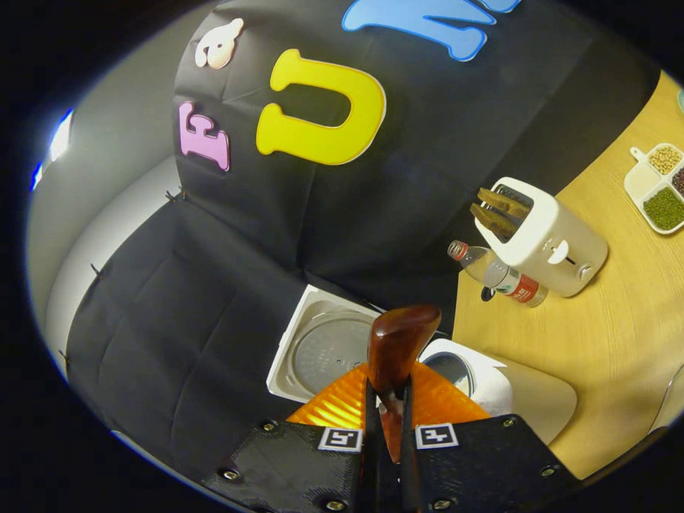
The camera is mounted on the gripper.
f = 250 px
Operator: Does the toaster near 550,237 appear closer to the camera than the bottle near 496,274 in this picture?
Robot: Yes.
